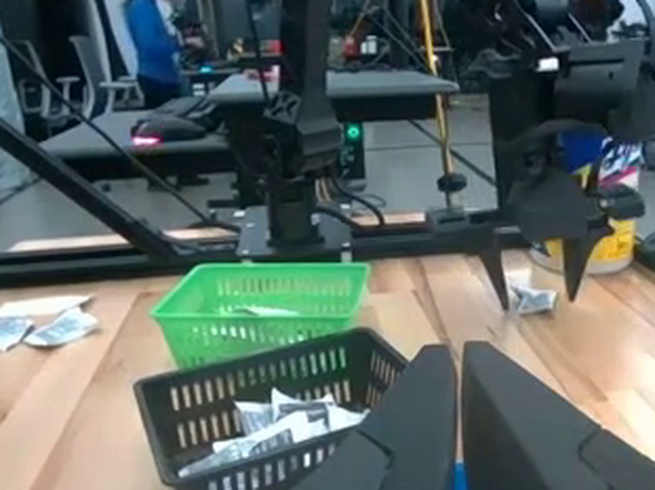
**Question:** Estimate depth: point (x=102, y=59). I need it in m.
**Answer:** 3.861 m

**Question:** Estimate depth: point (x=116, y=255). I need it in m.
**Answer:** 0.795 m

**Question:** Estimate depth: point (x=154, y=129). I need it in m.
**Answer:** 1.142 m

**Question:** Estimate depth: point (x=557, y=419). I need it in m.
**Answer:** 0.073 m

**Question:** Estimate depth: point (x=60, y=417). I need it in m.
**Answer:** 0.495 m

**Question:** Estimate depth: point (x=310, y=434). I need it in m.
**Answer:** 0.383 m

